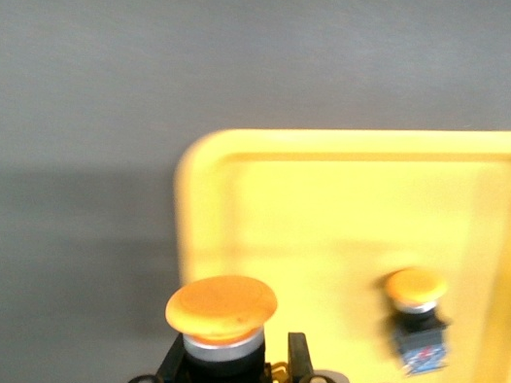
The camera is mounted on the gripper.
I'd like to know the width of the orange-yellow-capped button at pixel 218,309. I need it in centimetres. No need to be exact. Leave out the unit.
=> 4
Width across the yellow button at pixel 412,287, please. I need it in centimetres. No need to be exact. Leave out the unit.
=> 4
Which is nearest the camera out of the orange-yellow-capped button at pixel 218,309 and the shallow yellow plastic tray at pixel 315,214?
=> orange-yellow-capped button
Taking depth into account, what's the distance between the yellow button at pixel 412,287 and the shallow yellow plastic tray at pixel 315,214? I need it in centimetres. No need to be exact. Leave out the unit.
=> 9
